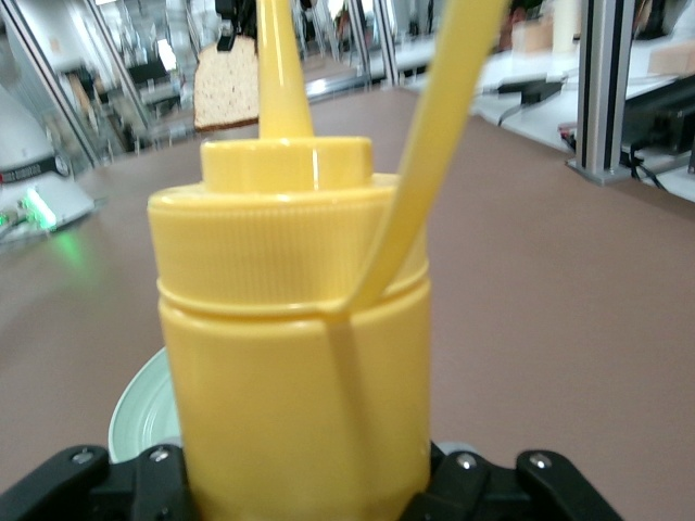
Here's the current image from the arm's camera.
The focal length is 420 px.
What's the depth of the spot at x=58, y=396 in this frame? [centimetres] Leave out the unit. 41.6
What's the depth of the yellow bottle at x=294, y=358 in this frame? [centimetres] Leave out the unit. 7.6
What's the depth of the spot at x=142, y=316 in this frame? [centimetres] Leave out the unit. 51.4
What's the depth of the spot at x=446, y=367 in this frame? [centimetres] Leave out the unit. 33.4
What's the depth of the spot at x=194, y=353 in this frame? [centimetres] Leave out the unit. 8.0
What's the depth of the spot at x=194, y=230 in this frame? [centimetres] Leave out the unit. 7.4
